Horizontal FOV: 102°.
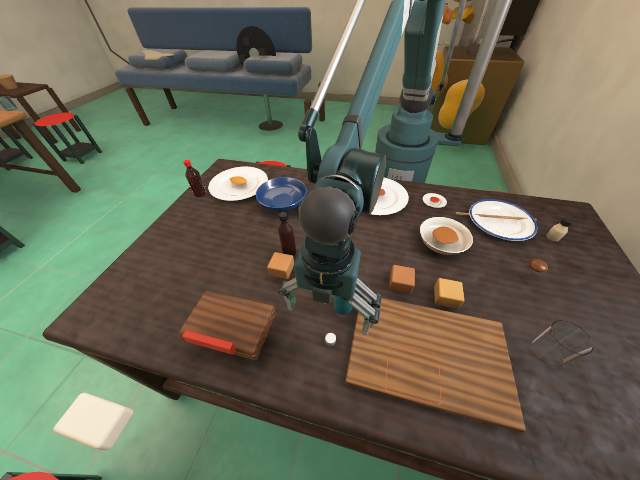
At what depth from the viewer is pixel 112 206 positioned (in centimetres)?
248.0

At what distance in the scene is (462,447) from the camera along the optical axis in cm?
56.4

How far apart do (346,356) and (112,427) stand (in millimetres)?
551

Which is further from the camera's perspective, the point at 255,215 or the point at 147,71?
the point at 147,71

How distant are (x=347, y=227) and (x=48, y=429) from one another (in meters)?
1.913

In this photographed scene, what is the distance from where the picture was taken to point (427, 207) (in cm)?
111.2

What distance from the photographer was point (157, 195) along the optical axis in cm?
258.1

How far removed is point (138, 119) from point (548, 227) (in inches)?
195.48

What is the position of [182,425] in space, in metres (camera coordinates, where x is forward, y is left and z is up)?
(1.277, 0.677, -0.913)

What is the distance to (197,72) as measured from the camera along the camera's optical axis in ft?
9.969

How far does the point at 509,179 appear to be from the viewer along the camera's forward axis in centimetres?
249.2

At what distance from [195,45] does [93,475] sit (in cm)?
419.2

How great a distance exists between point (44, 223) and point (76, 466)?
214.8cm

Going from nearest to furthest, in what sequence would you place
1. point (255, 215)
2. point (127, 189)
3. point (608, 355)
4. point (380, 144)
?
point (608, 355) → point (255, 215) → point (380, 144) → point (127, 189)

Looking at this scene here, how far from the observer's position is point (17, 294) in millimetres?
1826

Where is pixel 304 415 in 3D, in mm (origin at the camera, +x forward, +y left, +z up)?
(616, 37, -417)

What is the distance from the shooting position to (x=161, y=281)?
0.885m

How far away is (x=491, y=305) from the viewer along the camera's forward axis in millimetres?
792

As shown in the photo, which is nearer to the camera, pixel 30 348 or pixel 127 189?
pixel 30 348

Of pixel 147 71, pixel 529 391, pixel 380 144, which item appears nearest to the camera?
pixel 529 391

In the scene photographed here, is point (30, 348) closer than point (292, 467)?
No

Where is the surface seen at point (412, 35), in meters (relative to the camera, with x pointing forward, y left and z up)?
(0.724, -0.258, 0.571)

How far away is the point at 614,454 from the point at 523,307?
0.343 metres
